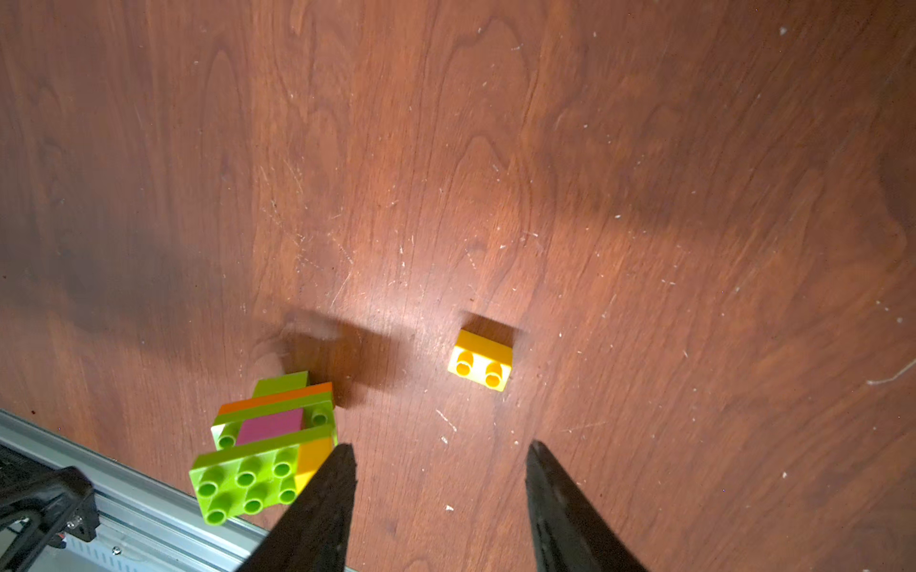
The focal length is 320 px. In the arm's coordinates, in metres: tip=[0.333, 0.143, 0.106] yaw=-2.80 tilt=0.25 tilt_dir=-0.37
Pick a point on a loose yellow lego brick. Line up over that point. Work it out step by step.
Loose yellow lego brick: pixel (480, 366)
Going straight down, the gripper lands at: (477, 322)
Gap right in the picture ≈ 0.004 m
Gap up in the picture ≈ -0.014 m
Picture right, in the arm's axes = (cos(yaw), sin(yaw)) = (cos(-2.80), sin(-2.80)) = (-0.942, -0.335)
Picture up, in the arm's axes = (-sin(yaw), cos(yaw)) = (0.335, -0.942)
Move = gap right × picture right + gap up × picture up = 0.004 × (-0.942, -0.335) + (-0.014) × (0.335, -0.942) = (-0.008, 0.012) m
New position = tip + move = (0.333, 0.143) + (-0.008, 0.012) = (0.325, 0.155) m
Distance to move = √((-0.008)² + 0.012²) = 0.014 m
Lined up to begin with (within 0.02 m)? 0.014 < 0.02, so yes
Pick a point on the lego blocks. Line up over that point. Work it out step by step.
Lego blocks: pixel (262, 445)
Going straight down, the gripper lands at: (477, 322)
Gap right in the picture ≈ -0.103 m
Gap up in the picture ≈ -0.050 m
Picture right, in the arm's axes = (cos(yaw), sin(yaw)) = (cos(-2.80), sin(-2.80)) = (-0.942, -0.335)
Picture up, in the arm's axes = (-sin(yaw), cos(yaw)) = (0.335, -0.942)
Move = gap right × picture right + gap up × picture up = -0.103 × (-0.942, -0.335) + (-0.050) × (0.335, -0.942) = (0.080, 0.082) m
New position = tip + move = (0.333, 0.143) + (0.080, 0.082) = (0.413, 0.225) m
Distance to move = √(0.080² + 0.082²) = 0.115 m
Lined up to begin with (within 0.02 m)? 0.115 ≥ 0.02, so no
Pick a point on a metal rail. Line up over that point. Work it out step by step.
Metal rail: pixel (149, 519)
Going straight down, the gripper lands at: (477, 322)
Gap right in the picture ≈ -0.331 m
Gap up in the picture ≈ -0.246 m
Picture right, in the arm's axes = (cos(yaw), sin(yaw)) = (cos(-2.80), sin(-2.80)) = (-0.942, -0.335)
Picture up, in the arm's axes = (-sin(yaw), cos(yaw)) = (0.335, -0.942)
Move = gap right × picture right + gap up × picture up = -0.331 × (-0.942, -0.335) + (-0.246) × (0.335, -0.942) = (0.229, 0.343) m
New position = tip + move = (0.333, 0.143) + (0.229, 0.343) = (0.562, 0.486) m
Distance to move = √(0.229² + 0.343²) = 0.412 m
Lined up to begin with (within 0.02 m)? 0.412 ≥ 0.02, so no
